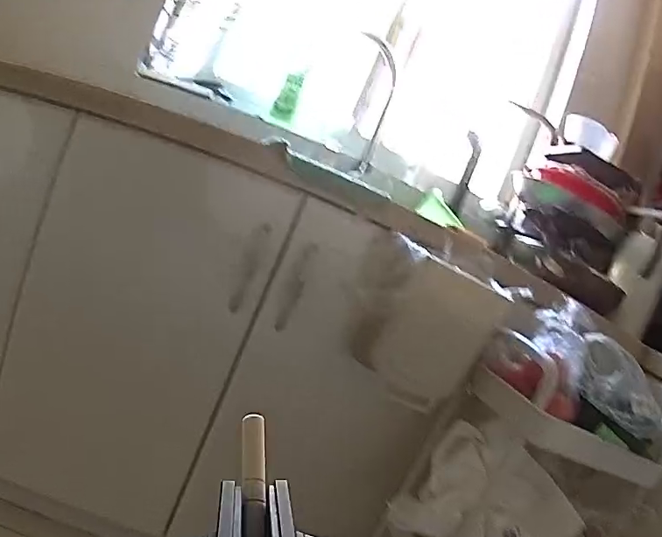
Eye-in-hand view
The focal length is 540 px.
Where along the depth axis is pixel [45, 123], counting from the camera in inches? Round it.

29

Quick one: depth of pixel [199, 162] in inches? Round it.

31

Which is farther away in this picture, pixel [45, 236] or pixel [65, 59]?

pixel [65, 59]

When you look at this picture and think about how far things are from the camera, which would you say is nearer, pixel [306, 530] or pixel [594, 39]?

pixel [306, 530]

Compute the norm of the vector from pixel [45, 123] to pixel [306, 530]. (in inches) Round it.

32

